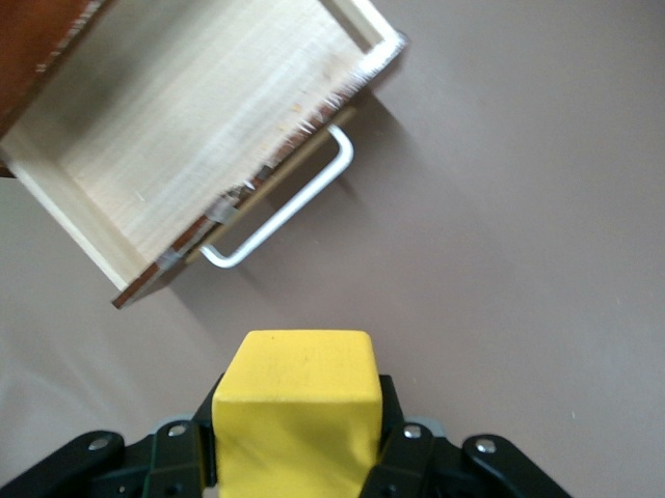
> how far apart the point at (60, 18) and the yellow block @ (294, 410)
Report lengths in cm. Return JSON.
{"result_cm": 34.3}
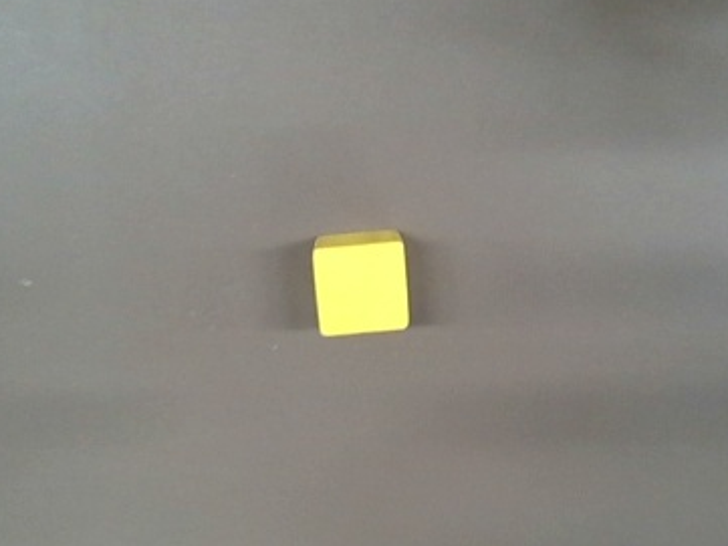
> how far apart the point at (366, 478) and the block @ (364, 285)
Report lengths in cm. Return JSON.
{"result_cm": 15.0}
